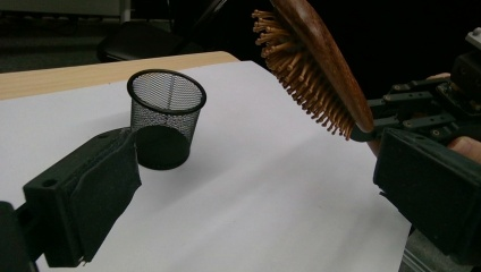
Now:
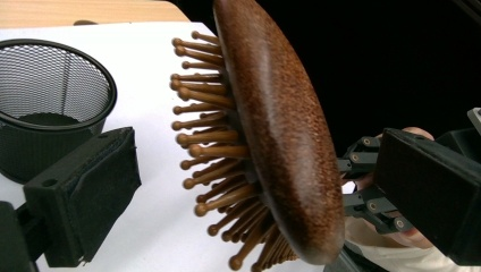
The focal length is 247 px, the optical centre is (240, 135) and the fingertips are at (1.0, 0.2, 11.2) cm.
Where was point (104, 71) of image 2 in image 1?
[197, 83]
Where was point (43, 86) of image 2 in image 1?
[158, 97]
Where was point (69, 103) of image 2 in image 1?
[173, 105]
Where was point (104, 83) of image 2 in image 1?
[196, 91]
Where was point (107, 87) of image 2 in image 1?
[198, 93]
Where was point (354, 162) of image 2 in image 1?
[387, 100]
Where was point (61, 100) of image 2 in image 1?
[168, 103]
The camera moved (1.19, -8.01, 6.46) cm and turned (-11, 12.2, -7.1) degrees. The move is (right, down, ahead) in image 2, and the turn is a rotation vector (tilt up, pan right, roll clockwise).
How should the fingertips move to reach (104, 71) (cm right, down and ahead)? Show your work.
Match in image 1: (197, 83)
Lens distortion: small
With the camera's turn undone = (197, 83) rotated by (11, -12.2, 7.1) degrees = (146, 16)
Shift in y = 16 - 71 = -55 px
Pixels from centre = 16 - 135 = -119 px
Depth = (focal length * move down - pixels from centre * move ahead) / shift = (247 * (-8.01) - (-119) * 6.46) / (-55) = (-1978.47 - (-768.74)) / (-55) = -1209.73 / (-55) = 22.0 cm
Right of the camera = (x - centre x) * depth / focal length = (104 - 240) * 22.0 / 247 = -12.1 cm
Down from the camera = (y - centre y) * depth / focal length = (71 - 135) * 22.0 / 247 = -5.7 cm
Offset = (right, down, depth) - fingertips = (-12.1, -5.7, 22.0) - (1.0, 0.2, 11.2) = (-13.1, -5.9, 10.8) cm
Between the fingers? no
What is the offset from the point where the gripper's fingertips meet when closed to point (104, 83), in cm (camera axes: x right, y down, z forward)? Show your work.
Match in image 1: (196, 91)
Lens distortion: small
With the camera's turn undone = (196, 91) rotated by (11, -12.2, 7.1) degrees = (144, 26)
Shift in y = 26 - 83 = -57 px
Pixels from centre = 26 - 135 = -109 px
Depth = (focal length * move down - pixels from centre * move ahead) / shift = (247 * (-8.01) - (-109) * 6.46) / (-57) = (-1978.47 - (-704.14)) / (-57) = -1274.33 / (-57) = 22.4 cm
Right of the camera = (x - centre x) * depth / focal length = (104 - 240) * 22.4 / 247 = -12.3 cm
Down from the camera = (y - centre y) * depth / focal length = (83 - 135) * 22.4 / 247 = -4.7 cm
Offset = (right, down, depth) - fingertips = (-12.3, -4.7, 22.4) - (1.0, 0.2, 11.2) = (-13.3, -4.9, 11.2) cm
Between the fingers? no
